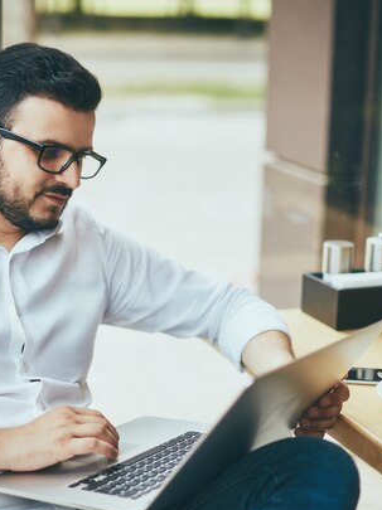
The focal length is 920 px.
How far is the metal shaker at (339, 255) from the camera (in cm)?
179.3
